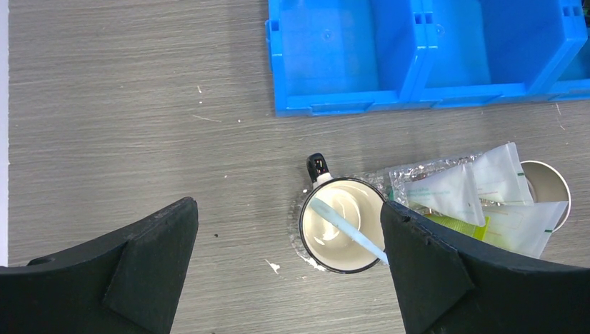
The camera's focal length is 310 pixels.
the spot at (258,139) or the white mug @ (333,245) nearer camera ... The white mug @ (333,245)
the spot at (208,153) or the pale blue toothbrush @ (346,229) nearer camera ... The pale blue toothbrush @ (346,229)
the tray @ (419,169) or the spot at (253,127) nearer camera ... The tray @ (419,169)
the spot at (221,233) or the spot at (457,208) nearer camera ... The spot at (457,208)
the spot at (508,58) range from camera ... 38.1 cm
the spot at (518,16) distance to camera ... 36.4 cm
